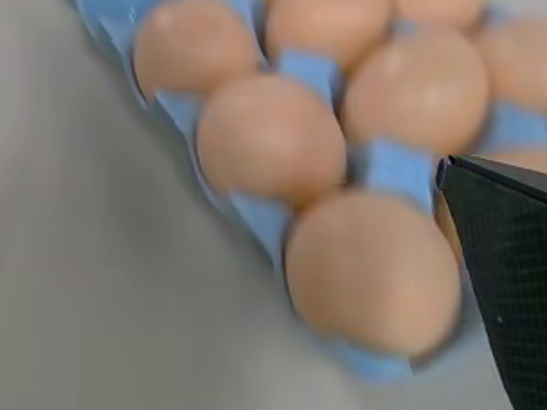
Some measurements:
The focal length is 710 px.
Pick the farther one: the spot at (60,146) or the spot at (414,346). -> spot at (60,146)
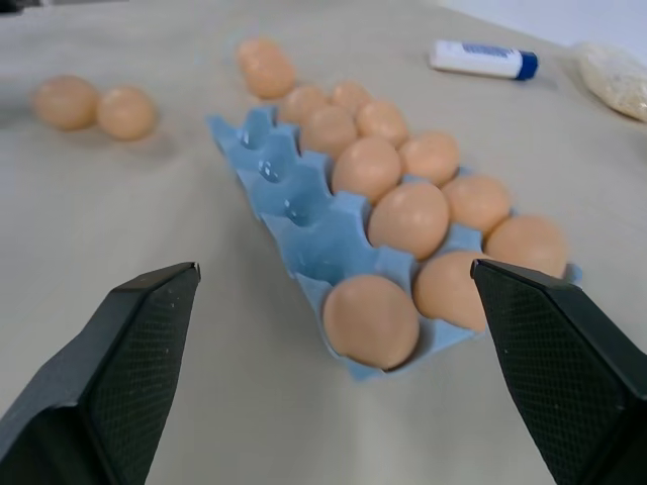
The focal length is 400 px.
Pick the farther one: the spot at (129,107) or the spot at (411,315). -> spot at (129,107)
